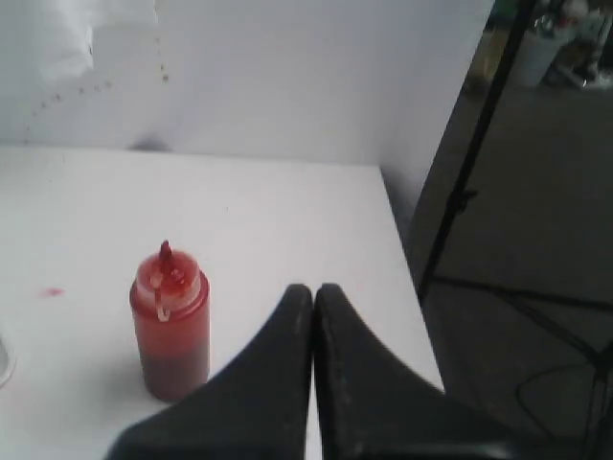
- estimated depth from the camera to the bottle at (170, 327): 42 centimetres.
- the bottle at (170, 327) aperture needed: 7 centimetres.
